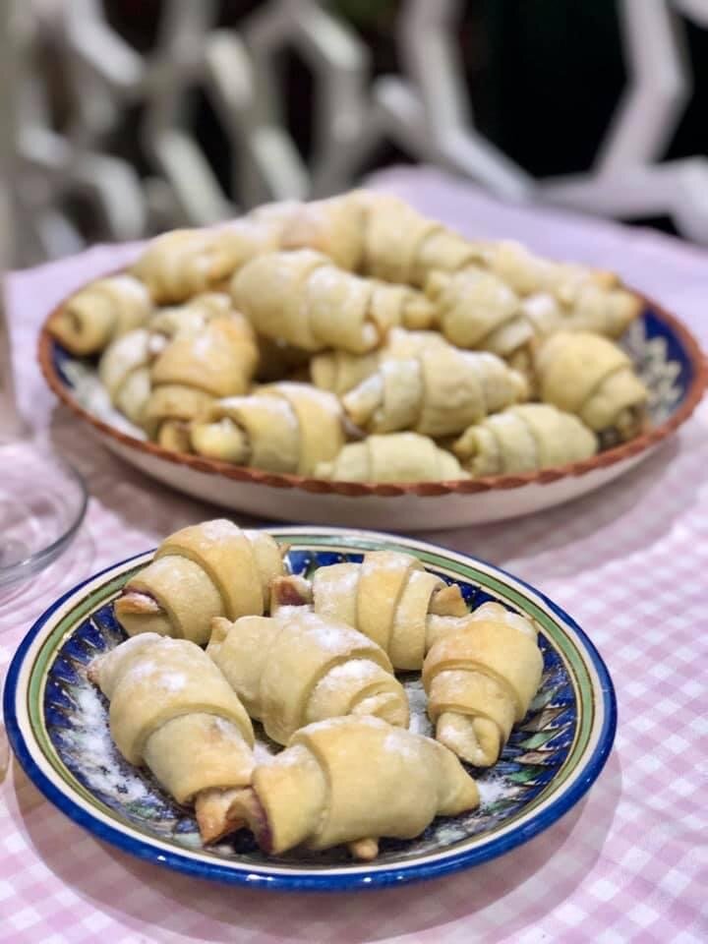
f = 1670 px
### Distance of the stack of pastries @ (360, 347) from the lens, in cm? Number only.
73.1

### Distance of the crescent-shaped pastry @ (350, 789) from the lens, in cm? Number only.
50.3

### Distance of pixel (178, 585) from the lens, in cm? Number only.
57.4

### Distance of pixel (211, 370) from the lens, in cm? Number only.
71.8

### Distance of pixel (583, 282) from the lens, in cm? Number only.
81.9

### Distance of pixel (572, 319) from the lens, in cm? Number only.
81.0

